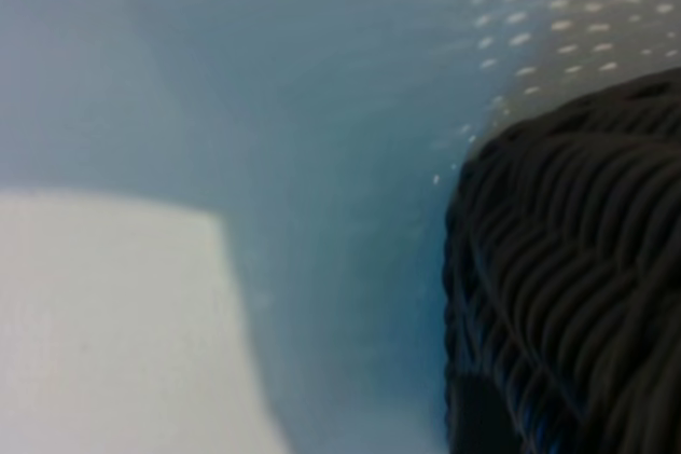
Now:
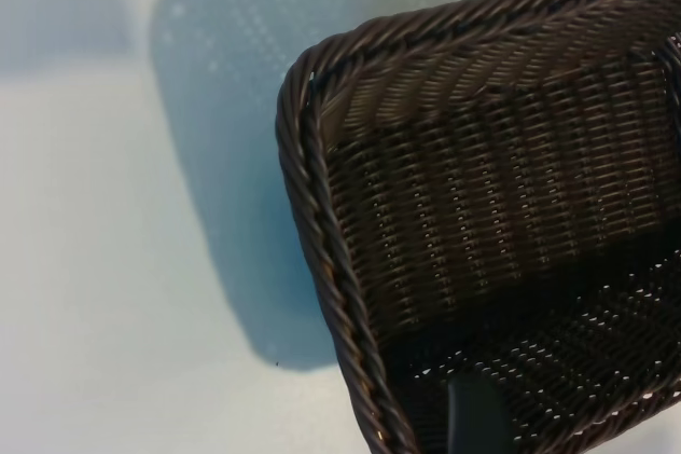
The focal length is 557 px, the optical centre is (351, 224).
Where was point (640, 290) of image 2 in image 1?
out of view
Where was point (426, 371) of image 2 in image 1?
out of view
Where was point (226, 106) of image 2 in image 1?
[314, 130]
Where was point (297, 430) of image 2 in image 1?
out of view
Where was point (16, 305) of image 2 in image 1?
out of view
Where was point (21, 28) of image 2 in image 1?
out of view
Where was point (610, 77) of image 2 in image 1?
out of view
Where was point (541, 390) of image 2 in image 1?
out of view
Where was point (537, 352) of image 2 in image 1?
out of view
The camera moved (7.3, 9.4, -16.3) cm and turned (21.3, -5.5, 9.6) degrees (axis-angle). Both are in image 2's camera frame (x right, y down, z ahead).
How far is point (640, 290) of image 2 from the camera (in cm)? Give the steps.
Same point in image 1: out of view, so can't triangulate
Estimated depth: about 36.9 cm
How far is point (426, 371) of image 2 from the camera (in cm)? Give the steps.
Same point in image 1: out of view, so can't triangulate
Estimated depth: about 33.5 cm
